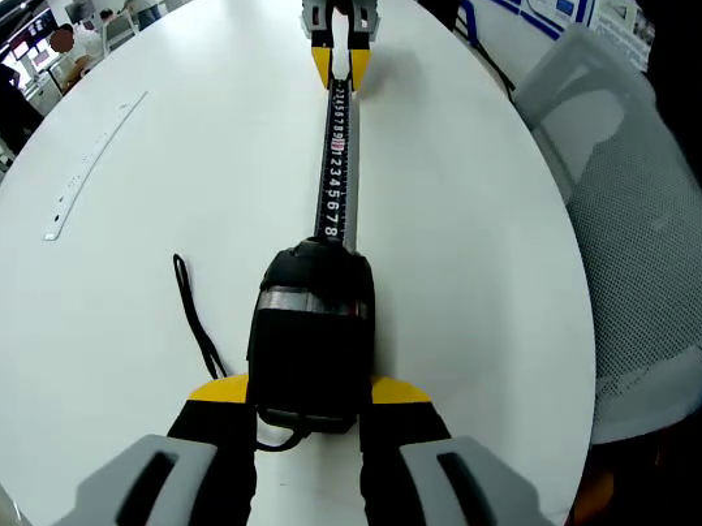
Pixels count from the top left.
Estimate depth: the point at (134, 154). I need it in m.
0.25 m
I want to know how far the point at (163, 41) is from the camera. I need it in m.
0.49 m
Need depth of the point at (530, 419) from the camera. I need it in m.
0.15 m
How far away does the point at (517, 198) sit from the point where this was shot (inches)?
9 in
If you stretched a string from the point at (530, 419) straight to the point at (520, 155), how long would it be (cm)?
26 cm
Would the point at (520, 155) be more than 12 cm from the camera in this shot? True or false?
True
